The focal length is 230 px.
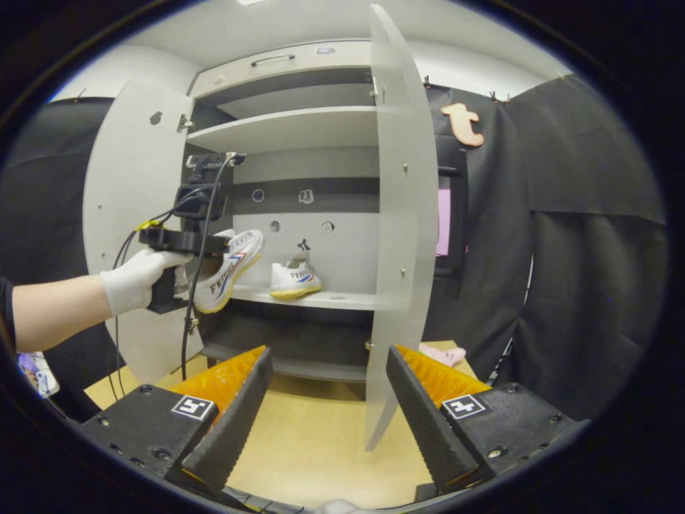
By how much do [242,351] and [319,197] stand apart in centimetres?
56.4

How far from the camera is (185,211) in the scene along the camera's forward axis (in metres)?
0.26

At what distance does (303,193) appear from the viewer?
2.289 ft

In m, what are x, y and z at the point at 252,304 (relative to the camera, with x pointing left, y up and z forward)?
(0.333, -0.202, 0.796)

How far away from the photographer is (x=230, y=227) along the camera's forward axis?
716mm

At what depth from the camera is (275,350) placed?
55.2cm

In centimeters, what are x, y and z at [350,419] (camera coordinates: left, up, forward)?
(-2.9, -44.2, 42.1)

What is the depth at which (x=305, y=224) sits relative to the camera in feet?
2.35

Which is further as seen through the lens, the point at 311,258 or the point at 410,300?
the point at 311,258

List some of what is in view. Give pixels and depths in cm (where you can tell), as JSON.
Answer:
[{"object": "wooden floor", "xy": [310, 442]}, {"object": "placed shoe", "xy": [294, 278], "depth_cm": 45.9}]

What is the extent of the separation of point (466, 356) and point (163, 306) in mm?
1283

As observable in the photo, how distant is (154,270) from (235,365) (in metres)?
0.20

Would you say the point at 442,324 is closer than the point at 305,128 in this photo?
No

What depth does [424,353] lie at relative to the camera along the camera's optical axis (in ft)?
2.07

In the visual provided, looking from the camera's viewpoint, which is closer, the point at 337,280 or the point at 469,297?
the point at 337,280

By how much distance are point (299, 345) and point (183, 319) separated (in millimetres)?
326

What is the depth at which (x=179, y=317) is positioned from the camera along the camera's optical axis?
437 millimetres

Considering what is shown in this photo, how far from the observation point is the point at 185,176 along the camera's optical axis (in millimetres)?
449
